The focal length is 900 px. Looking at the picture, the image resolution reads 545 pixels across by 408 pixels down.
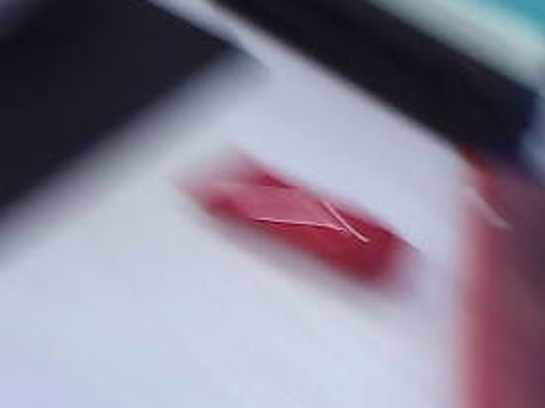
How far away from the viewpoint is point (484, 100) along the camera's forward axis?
0.536m

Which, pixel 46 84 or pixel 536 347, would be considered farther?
pixel 46 84

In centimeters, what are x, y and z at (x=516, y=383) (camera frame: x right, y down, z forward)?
(11.1, 8.3, 40.4)

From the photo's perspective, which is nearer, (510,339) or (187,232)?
(510,339)

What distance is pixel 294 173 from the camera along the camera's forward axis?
0.544 metres

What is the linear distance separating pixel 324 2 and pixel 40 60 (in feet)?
0.609

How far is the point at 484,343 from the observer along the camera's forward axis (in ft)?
1.389

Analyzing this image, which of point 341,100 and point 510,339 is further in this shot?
point 341,100

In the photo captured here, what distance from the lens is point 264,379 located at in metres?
0.443

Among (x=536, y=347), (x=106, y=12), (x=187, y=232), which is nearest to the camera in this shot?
(x=536, y=347)

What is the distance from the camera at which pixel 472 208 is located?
1.708 ft

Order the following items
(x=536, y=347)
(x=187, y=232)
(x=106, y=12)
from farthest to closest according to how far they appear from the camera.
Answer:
1. (x=106, y=12)
2. (x=187, y=232)
3. (x=536, y=347)

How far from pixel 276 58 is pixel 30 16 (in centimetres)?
16.7

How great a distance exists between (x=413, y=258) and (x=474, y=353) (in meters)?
0.071

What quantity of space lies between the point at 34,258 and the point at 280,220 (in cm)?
12.8

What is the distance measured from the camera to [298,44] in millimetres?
625

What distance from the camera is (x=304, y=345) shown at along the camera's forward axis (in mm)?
456

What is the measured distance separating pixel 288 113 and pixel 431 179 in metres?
0.105

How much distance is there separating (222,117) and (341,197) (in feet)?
0.330

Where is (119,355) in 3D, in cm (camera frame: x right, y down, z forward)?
(-7.2, 7.3, 45.6)

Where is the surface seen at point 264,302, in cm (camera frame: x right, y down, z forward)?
(-0.4, 5.1, 47.6)

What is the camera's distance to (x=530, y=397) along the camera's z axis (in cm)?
39.7

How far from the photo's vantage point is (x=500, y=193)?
0.503m
